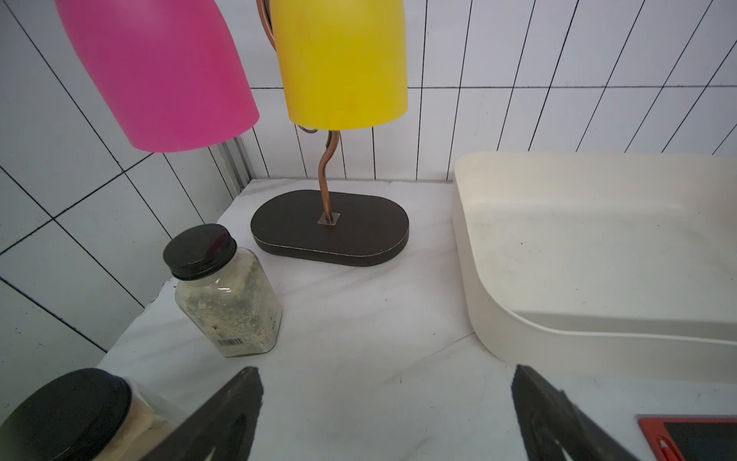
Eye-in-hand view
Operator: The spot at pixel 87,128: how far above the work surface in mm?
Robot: 139 millimetres
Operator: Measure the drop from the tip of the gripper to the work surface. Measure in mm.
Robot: 132 millimetres
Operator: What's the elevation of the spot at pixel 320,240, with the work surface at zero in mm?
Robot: 19 millimetres
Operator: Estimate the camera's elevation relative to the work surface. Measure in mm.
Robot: 233 millimetres
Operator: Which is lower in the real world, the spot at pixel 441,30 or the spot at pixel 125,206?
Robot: the spot at pixel 125,206
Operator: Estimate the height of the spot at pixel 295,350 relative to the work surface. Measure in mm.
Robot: 0 millimetres
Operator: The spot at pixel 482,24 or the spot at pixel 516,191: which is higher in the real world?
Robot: the spot at pixel 482,24
